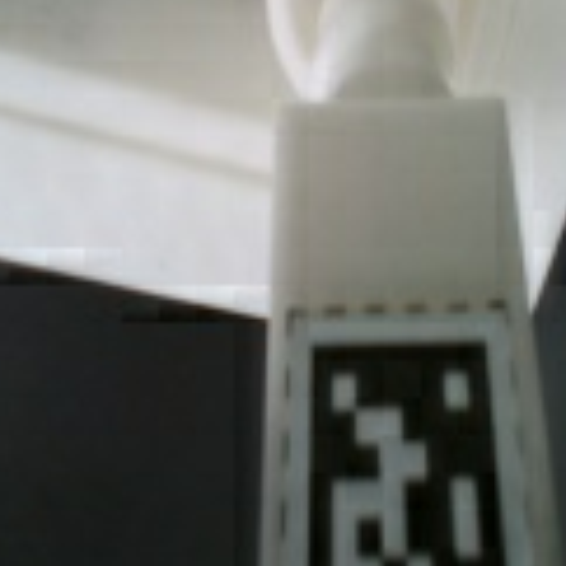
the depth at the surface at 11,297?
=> 19.4 cm.
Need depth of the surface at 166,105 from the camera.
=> 13.4 cm.
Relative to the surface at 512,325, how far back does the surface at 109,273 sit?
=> 7.0 cm.
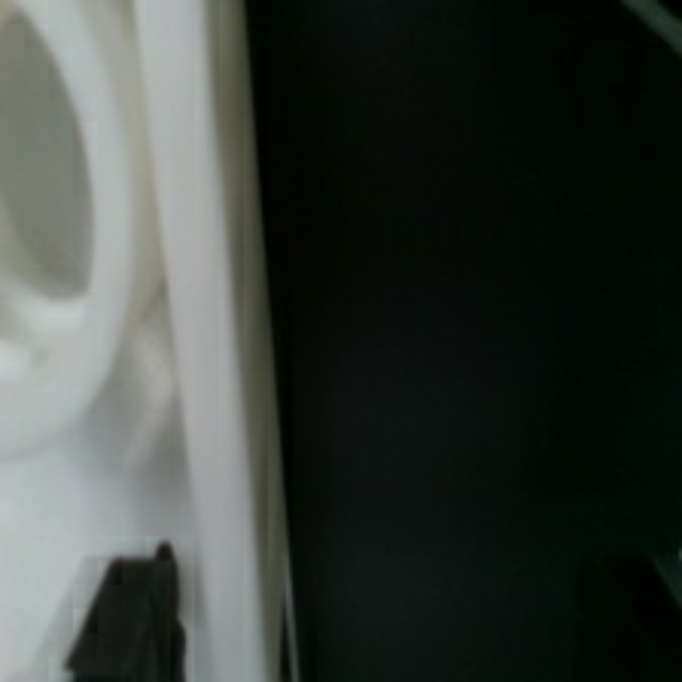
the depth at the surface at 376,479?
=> 9.3 cm.
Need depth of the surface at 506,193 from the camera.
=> 8.3 cm.
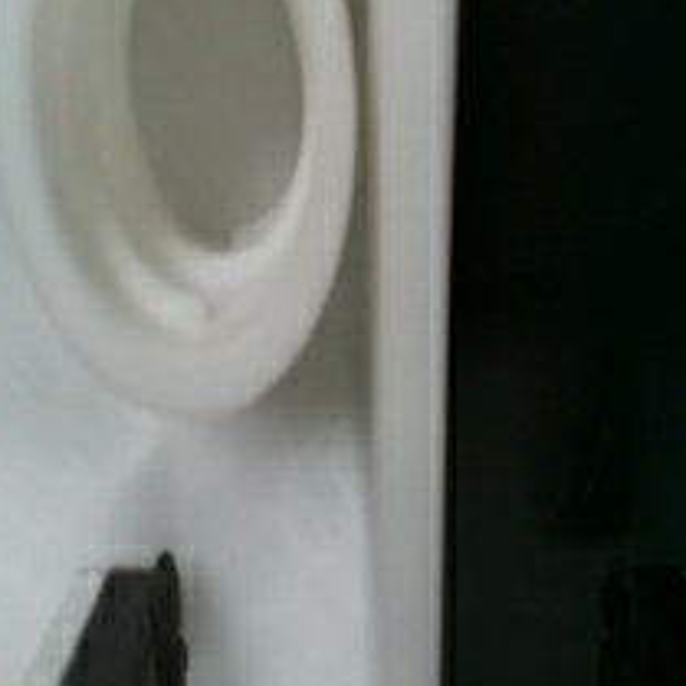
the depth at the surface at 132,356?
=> 7.9 cm.
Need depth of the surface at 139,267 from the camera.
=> 8.0 cm.
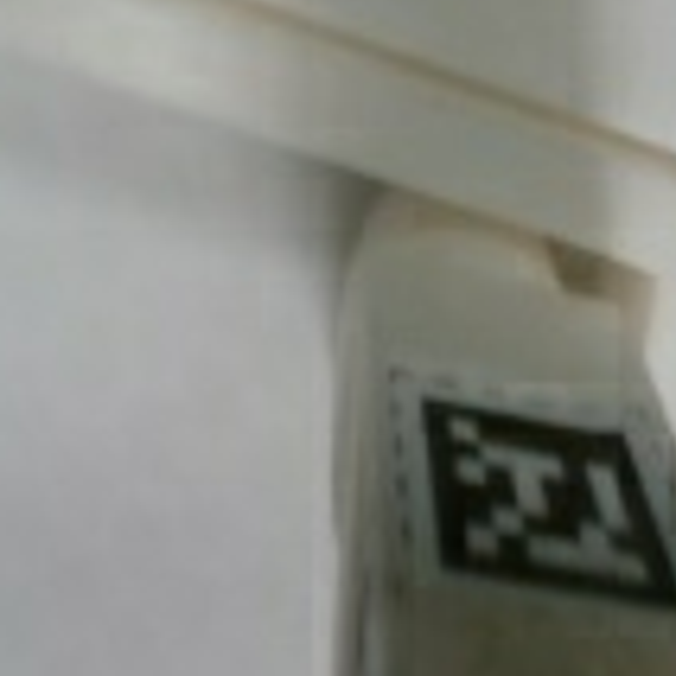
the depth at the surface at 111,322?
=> 14.0 cm.
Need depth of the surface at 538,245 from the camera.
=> 12.0 cm.
